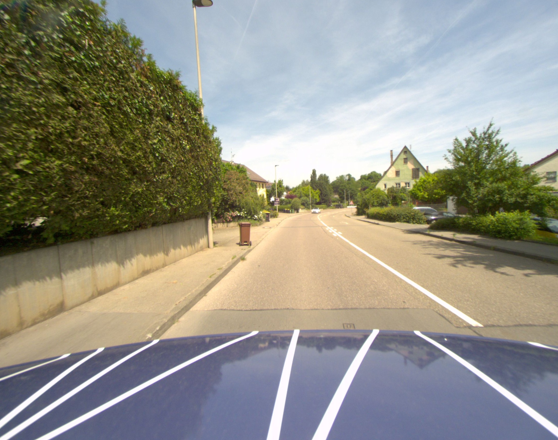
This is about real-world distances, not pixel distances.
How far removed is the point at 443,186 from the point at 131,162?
43.3 feet

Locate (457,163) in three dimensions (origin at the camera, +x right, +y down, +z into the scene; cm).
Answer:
(922, -291, 1127)

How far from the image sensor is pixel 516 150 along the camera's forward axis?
10288mm

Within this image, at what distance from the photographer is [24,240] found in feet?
11.2

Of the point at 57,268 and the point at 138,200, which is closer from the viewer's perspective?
the point at 57,268

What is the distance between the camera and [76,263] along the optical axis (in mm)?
3738

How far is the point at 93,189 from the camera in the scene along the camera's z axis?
11.8 feet

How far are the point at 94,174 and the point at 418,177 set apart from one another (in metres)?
41.7

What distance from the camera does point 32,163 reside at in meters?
2.86

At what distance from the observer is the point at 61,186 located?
10.3 ft

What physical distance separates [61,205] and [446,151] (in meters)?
14.5

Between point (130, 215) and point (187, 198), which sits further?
point (187, 198)

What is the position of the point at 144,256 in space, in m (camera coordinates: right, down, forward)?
(-2.84, 0.77, 5.29)

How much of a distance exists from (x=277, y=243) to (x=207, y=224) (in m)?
4.05

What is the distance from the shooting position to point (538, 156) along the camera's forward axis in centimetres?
3708

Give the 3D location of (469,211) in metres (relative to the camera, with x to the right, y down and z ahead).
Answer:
(9.02, -0.42, 10.33)

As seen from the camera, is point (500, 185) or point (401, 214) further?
point (401, 214)

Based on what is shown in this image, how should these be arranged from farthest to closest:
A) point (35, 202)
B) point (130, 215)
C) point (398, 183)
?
point (398, 183)
point (130, 215)
point (35, 202)

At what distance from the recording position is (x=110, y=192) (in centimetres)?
390

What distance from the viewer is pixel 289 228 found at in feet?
64.0

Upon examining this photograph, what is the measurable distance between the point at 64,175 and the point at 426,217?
21500 mm

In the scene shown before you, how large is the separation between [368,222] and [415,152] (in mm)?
30508

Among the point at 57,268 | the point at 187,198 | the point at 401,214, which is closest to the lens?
the point at 57,268
